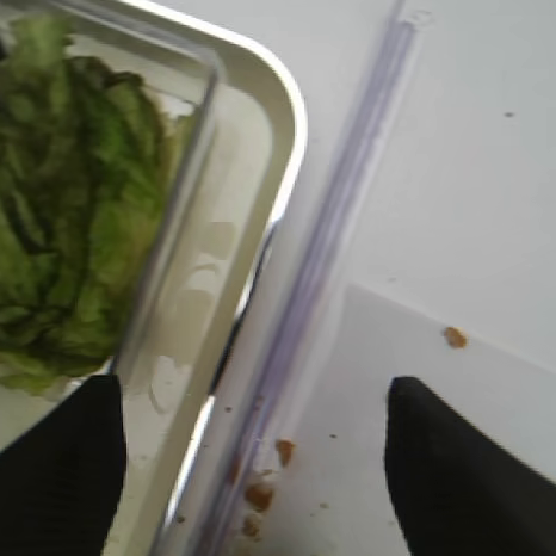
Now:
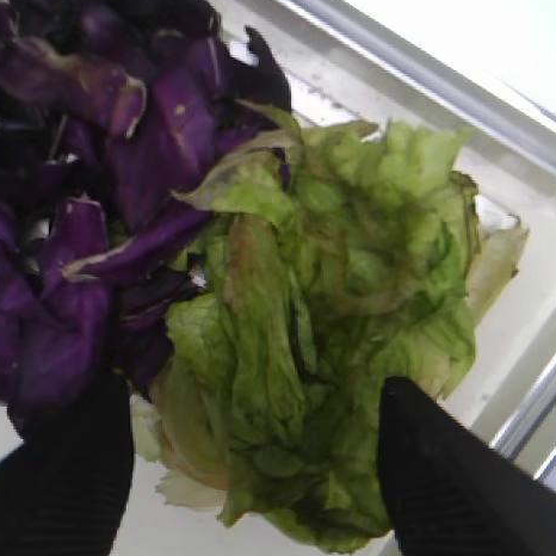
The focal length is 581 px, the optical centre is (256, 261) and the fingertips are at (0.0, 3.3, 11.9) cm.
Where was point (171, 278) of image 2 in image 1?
out of view
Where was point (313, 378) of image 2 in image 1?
[41, 251]
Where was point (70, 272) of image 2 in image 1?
out of view
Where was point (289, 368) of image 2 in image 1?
[11, 241]
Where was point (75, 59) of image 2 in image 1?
out of view
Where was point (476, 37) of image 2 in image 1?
out of view
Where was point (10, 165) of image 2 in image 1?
out of view
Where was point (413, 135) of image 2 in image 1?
[25, 24]
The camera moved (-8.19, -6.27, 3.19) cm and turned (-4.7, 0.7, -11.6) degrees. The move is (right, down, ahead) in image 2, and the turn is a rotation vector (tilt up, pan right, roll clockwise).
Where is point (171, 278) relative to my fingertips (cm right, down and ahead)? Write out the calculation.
In image 1: out of view, so can't triangulate
Depth: about 16.2 cm
Right of the camera = (x - centre x) * depth / focal length = (171 - 256) * 16.2 / 581 = -2.4 cm
Down from the camera = (y - centre y) * depth / focal length = (278 - 261) * 16.2 / 581 = 0.5 cm
From the fingertips = (right, down, depth) - fingertips = (-2.4, 0.5, 16.2) - (0.0, 3.3, 11.9) = (-2.4, -2.8, 4.3) cm
If I closed now, would that point be between the fingertips? no
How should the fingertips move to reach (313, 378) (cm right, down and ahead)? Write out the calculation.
In image 1: (41, 251)
Lens distortion: small
Corrected for the turn = (41, 251) rotated by (4.7, -0.7, 11.6) degrees = (43, 159)
Parallax in x = 43 - 313 = -270 px
Pixels from centre = 43 - 256 = -213 px
Depth = (focal length * move right - pixels from centre * move ahead) / parallax = (581 * (-8.19) - (-213) * 3.19) / (-270) = (-4758.39 - (-679.47)) / (-270) = -4078.92 / (-270) = 15.1 cm
Right of the camera = (x - centre x) * depth / focal length = (313 - 256) * 15.1 / 581 = 1.5 cm
Down from the camera = (y - centre y) * depth / focal length = (378 - 261) * 15.1 / 581 = 3.0 cm
From the fingertips = (right, down, depth) - fingertips = (1.5, 3.0, 15.1) - (0.0, 3.3, 11.9) = (1.5, -0.3, 3.2) cm
If I closed now, would that point be between the fingertips? no
